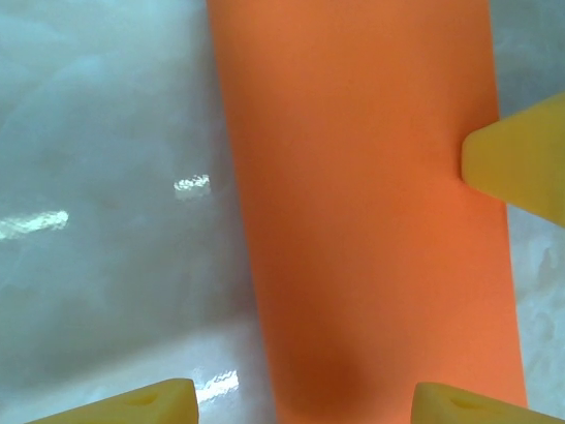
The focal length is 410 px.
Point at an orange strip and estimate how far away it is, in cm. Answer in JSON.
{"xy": [353, 98], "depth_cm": 10.3}
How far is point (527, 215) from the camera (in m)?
0.178
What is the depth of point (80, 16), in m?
0.102
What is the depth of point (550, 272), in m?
0.189
